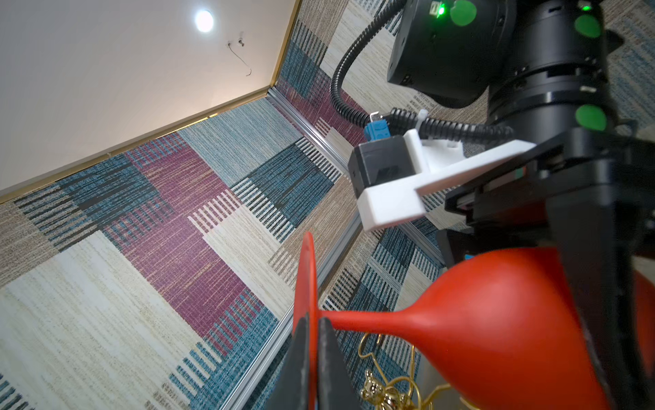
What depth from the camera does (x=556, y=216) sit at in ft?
0.308

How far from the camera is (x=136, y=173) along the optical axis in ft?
1.836

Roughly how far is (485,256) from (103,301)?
601mm

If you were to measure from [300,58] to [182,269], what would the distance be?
711 mm

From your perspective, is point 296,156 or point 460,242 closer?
point 460,242

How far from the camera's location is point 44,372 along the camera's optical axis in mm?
367

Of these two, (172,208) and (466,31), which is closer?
(466,31)

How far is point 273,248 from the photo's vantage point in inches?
25.35

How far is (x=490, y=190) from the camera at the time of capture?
134 millimetres

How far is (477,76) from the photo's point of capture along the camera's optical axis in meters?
0.146

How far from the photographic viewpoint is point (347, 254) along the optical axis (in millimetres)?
759

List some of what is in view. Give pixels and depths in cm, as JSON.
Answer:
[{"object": "stem", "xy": [362, 318], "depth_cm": 10.0}]

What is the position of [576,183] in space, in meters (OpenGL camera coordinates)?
(0.101, 0.005, -0.089)

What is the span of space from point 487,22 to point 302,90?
31.31 inches

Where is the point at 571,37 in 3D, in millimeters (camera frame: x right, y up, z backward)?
(145, 84, -129)

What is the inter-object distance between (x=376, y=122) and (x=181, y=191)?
1.938ft

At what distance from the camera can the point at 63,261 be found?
1.417 ft

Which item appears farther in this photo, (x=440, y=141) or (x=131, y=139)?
(x=131, y=139)
